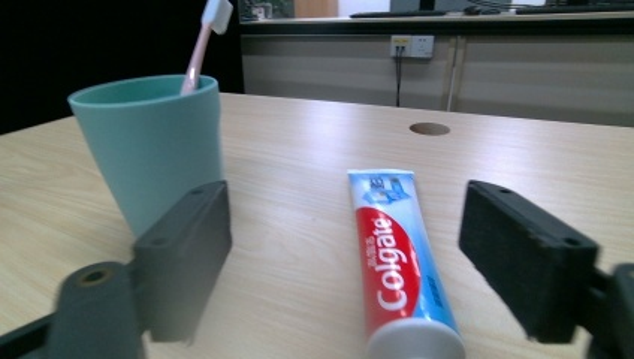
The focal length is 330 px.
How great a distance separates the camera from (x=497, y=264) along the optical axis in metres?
0.08

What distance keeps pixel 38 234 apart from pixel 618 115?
161.0 cm

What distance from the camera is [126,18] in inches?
48.52

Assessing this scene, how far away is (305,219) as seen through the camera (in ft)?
0.81

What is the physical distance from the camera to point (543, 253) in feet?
0.22

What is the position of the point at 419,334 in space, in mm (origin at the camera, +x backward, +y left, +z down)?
(-118, -38, 57)

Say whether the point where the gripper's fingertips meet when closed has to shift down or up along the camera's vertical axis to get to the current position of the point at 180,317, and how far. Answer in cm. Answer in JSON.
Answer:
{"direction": "down", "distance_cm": 2.2}

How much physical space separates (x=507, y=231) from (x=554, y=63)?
1419 mm

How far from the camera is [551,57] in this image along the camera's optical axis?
1158 mm

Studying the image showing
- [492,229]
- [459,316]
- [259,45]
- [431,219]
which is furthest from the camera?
[259,45]

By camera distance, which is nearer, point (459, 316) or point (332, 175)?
point (459, 316)

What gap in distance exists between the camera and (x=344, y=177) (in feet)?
1.00

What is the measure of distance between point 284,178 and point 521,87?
4.230 feet

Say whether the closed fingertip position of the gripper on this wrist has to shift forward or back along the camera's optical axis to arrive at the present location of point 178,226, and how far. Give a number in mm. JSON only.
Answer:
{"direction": "back", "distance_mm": 42}

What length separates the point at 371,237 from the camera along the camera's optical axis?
7.06 inches

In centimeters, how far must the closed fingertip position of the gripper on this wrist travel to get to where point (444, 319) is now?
6.2

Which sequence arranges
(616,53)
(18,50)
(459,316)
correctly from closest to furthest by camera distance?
(459,316), (18,50), (616,53)

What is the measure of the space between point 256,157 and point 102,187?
14.8cm

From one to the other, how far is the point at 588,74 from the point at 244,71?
56.94 inches

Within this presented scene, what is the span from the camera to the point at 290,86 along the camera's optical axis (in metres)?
1.61

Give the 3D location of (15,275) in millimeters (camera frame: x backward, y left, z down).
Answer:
(-203, 189, 61)

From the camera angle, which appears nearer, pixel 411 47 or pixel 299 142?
pixel 299 142

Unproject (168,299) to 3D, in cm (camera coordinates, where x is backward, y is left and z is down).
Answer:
(-6.5, 3.0, 2.4)

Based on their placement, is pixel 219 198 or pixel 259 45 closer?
pixel 219 198

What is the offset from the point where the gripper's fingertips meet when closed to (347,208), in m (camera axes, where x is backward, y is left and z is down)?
(-0.144, -0.016, 0.017)

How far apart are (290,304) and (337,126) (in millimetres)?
295

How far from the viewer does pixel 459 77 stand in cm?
131.2
